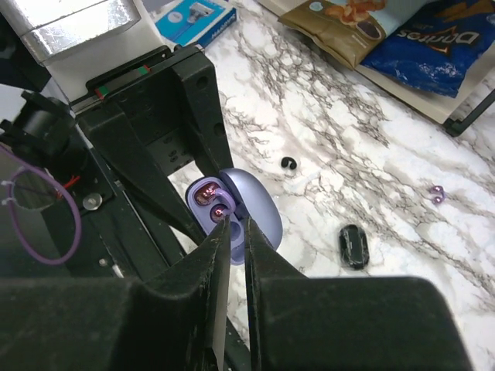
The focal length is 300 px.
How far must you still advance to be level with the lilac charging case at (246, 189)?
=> 33 mm
